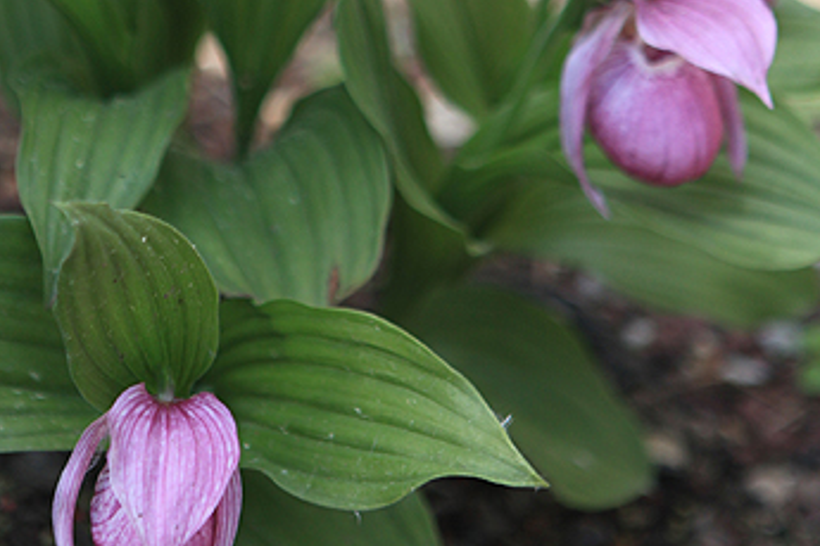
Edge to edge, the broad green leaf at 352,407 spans 4.8 cm.
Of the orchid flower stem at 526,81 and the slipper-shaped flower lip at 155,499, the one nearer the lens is the slipper-shaped flower lip.
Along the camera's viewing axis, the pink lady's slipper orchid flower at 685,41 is 40.5 cm out.
